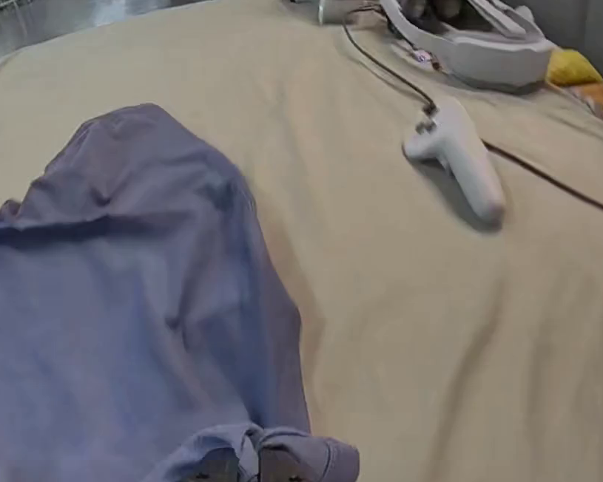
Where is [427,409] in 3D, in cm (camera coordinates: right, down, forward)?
(7.0, 8.9, 20.9)

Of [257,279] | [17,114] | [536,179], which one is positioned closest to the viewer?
[257,279]

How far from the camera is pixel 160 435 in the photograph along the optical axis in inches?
7.22

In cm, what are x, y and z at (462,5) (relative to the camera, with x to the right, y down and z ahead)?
(25.9, -36.8, 56.9)

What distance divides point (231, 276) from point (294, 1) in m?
0.696

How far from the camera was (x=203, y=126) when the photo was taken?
406 millimetres

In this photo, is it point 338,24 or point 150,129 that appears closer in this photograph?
point 150,129

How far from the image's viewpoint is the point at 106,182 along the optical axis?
1.072 ft

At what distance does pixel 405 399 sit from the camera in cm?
21.3

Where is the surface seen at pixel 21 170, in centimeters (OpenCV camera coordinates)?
(-28.9, -7.9, 37.1)

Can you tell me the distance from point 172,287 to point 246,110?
239mm

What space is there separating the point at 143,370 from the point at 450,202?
0.255m

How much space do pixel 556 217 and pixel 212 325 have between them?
285 millimetres

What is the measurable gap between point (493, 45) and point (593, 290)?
1.001ft

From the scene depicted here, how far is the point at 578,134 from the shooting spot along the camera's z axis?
40.7 cm

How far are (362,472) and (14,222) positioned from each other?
31.5 centimetres

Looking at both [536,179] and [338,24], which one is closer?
[536,179]

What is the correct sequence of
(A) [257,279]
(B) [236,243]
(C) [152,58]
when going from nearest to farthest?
1. (A) [257,279]
2. (B) [236,243]
3. (C) [152,58]

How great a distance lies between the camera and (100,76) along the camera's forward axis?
1.738 ft

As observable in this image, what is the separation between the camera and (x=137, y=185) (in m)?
0.325

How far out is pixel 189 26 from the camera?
0.664 meters

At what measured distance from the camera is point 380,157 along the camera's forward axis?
0.364 metres

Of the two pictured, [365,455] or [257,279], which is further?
[257,279]
